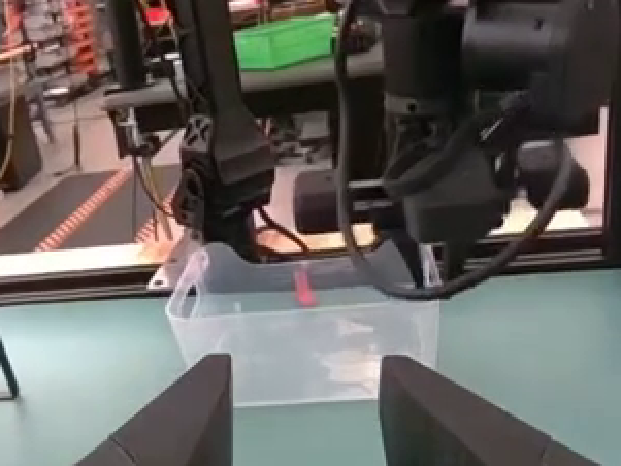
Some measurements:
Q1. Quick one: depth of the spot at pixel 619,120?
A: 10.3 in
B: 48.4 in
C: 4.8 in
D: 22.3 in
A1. D

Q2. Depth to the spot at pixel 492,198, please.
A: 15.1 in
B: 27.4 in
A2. A

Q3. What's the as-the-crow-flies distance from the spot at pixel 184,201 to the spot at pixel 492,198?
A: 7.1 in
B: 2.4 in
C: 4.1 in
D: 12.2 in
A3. D

